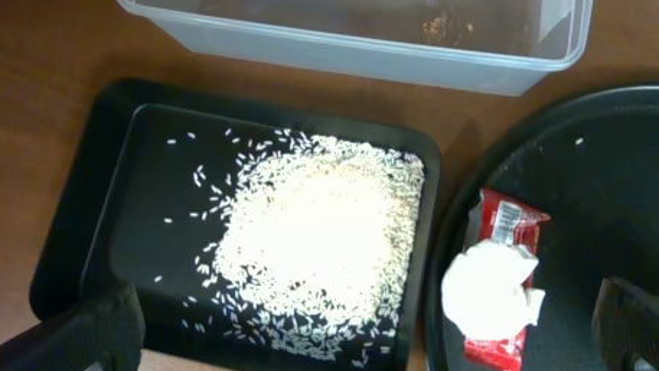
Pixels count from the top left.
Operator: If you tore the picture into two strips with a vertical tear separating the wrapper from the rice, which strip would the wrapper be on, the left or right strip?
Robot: Right
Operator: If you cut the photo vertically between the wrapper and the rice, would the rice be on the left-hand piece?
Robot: Yes
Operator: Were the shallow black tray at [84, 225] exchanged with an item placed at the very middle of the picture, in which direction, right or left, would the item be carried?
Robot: Left
